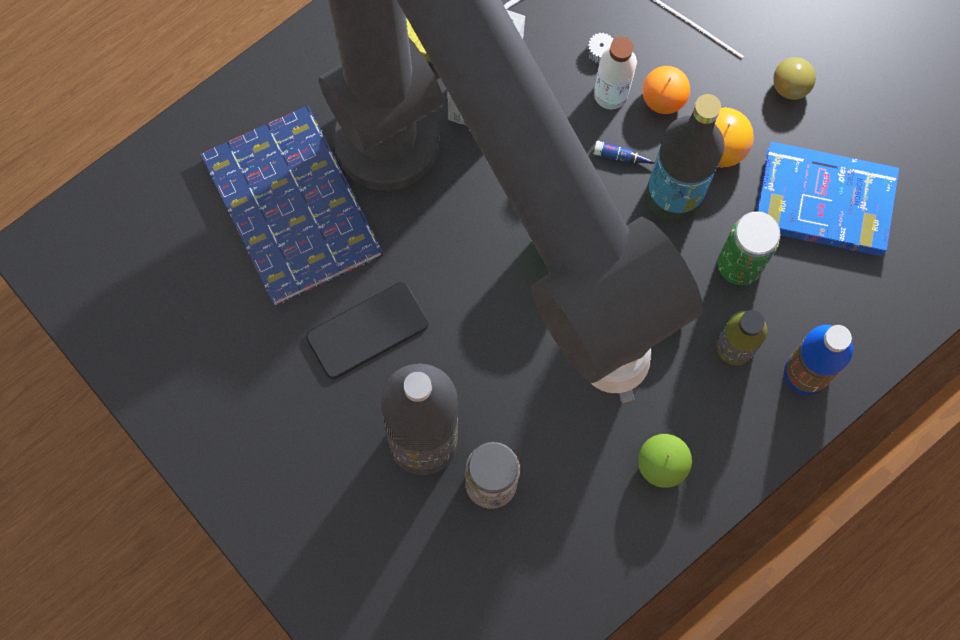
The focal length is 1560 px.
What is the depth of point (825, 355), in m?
1.89
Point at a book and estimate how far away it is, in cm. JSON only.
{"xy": [292, 205], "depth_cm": 206.9}
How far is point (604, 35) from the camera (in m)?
2.14
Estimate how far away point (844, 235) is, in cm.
206.4
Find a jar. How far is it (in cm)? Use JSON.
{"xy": [492, 475], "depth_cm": 187.4}
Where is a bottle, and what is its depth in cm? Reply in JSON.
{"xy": [686, 163], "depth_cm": 190.1}
